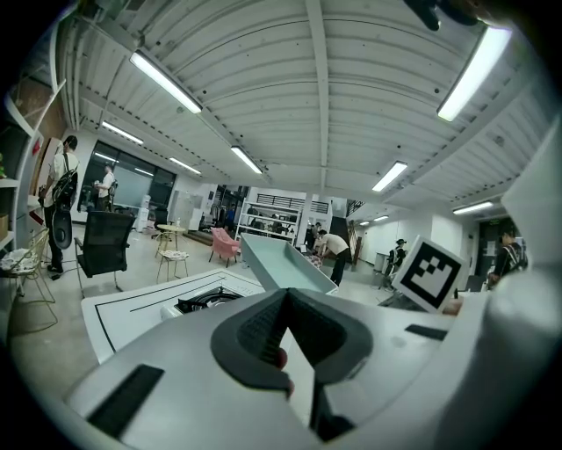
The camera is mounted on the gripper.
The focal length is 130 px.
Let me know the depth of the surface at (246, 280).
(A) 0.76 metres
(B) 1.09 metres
A
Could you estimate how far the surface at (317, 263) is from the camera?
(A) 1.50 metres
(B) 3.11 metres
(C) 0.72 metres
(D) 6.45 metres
B
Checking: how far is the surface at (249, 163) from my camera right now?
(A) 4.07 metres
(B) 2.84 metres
B
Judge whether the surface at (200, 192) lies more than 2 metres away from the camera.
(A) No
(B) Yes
B
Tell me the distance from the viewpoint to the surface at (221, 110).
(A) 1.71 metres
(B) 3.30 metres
A
